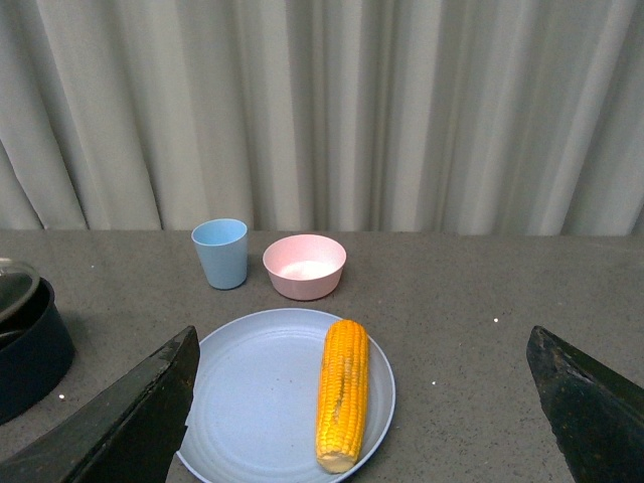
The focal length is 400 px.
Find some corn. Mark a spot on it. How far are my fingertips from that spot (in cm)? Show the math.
Where the fingertips would meet: at (354, 336), depth ≈ 10.0 cm
Corn: at (343, 392), depth ≈ 37.0 cm
Ahead = object depth − fingertip depth = 37.0 − 10.0 = 27.0 cm
Right of the fingertips ≈ 1.1 cm
Down from the fingertips ≈ 11.3 cm
Distance = √(ahead² + right² + down²) = √(27.0² + 1.1² + 11.3²) = 29.3 cm
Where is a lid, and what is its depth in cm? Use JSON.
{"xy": [18, 277], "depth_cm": 46.9}
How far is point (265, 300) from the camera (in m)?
0.571
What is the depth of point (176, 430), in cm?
8.7
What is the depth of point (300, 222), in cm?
74.4
